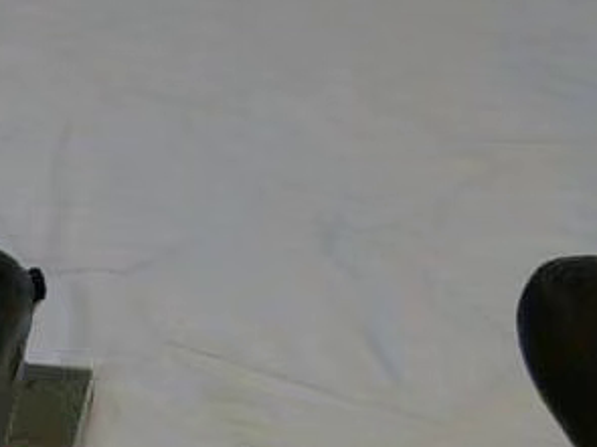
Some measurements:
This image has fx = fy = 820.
Which one is deeper in the image, point (591, 102) or point (154, 189)?
Answer: That would be point (591, 102).
Which one is deeper in the image, point (379, 55) or point (274, 142)?
Answer: That would be point (379, 55).
Which one is deeper in the image, point (430, 122) or point (191, 197)?
Answer: That would be point (430, 122).
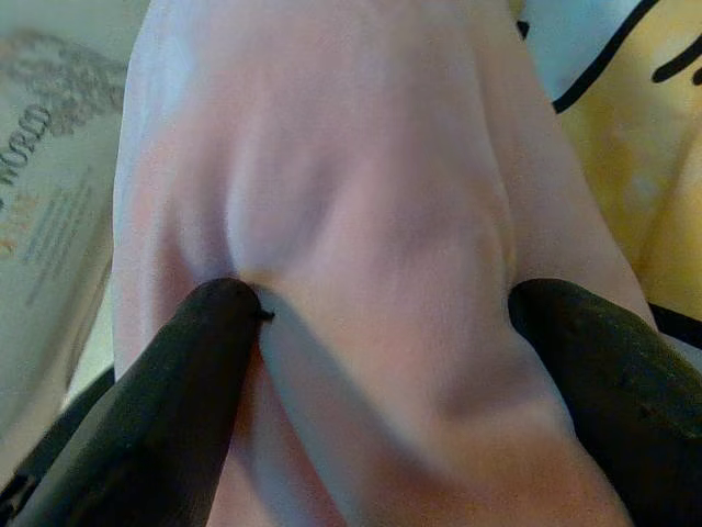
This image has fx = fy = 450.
Which one is deeper in the image, point (545, 201) or point (419, 366)?
Answer: That would be point (545, 201).
